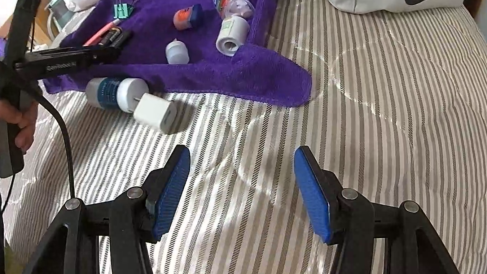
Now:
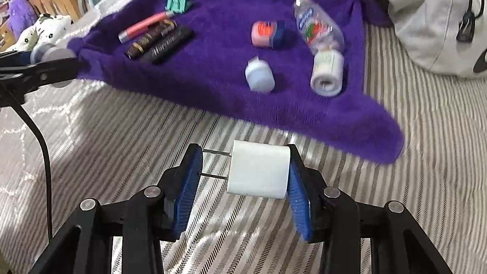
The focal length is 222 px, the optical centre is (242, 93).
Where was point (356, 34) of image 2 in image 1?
out of view
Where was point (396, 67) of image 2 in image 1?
[315, 17]
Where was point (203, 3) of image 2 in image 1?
[142, 5]
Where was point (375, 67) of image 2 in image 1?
[290, 21]
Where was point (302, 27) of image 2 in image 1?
[216, 4]
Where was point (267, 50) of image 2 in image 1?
[188, 31]
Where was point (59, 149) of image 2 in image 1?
[46, 151]
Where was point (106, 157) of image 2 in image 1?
[77, 146]
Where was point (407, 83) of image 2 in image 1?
[327, 28]
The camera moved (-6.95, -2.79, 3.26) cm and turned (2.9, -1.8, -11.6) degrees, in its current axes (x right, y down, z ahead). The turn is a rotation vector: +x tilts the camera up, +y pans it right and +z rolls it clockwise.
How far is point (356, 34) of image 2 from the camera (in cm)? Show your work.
Match in image 1: out of view, so can't triangulate
Depth ≈ 19.9 cm
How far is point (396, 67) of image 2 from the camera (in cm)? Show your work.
Match in image 1: (315, 17)
Lens distortion: too large to triangulate
Depth ≈ 21.0 cm
